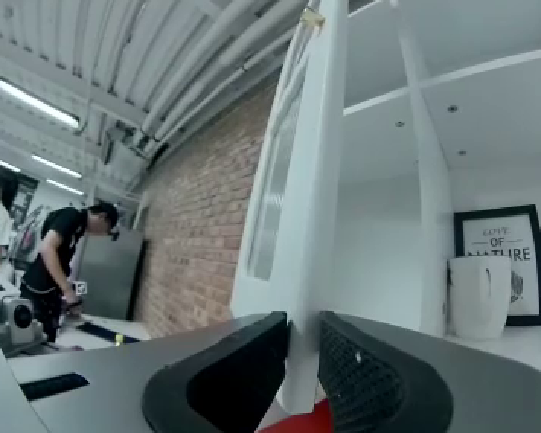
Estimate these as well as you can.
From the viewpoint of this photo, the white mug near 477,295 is 17.3 centimeters away.
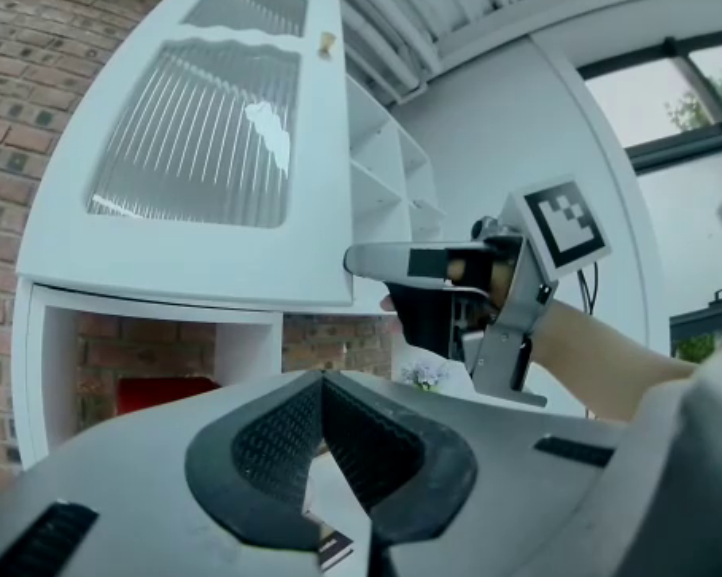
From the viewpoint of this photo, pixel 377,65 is 99.3 centimeters away.
